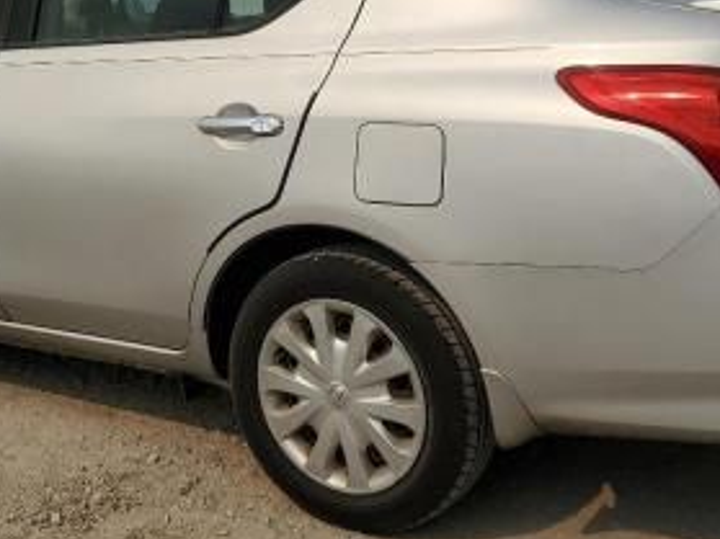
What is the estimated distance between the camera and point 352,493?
3.12 m

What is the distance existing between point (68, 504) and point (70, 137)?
939 millimetres

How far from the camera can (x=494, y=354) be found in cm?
287

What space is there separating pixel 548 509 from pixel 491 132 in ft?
3.44

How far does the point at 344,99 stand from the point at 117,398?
61.7 inches

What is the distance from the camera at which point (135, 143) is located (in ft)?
10.7

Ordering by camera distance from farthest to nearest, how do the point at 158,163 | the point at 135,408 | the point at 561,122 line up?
the point at 135,408
the point at 158,163
the point at 561,122

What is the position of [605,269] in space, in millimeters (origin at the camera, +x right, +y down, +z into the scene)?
(487, -2, 2698)

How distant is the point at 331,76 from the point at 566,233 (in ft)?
2.16

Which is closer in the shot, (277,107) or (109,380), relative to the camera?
(277,107)

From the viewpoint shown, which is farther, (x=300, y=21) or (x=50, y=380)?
(x=50, y=380)

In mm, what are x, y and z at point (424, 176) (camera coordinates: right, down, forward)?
(136, -199, 2838)

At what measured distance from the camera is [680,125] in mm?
2614

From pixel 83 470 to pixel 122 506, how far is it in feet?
0.85

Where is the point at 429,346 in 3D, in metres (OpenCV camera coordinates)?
(0.15, 0.17, 2.91)

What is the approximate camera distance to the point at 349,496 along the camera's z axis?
313 centimetres

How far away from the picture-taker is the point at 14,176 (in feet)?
11.4

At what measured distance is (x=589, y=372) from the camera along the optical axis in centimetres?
279

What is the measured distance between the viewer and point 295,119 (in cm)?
300

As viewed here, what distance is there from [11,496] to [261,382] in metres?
0.78

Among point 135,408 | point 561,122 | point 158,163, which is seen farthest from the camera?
point 135,408

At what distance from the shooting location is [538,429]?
2939mm

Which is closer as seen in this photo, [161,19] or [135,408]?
[161,19]
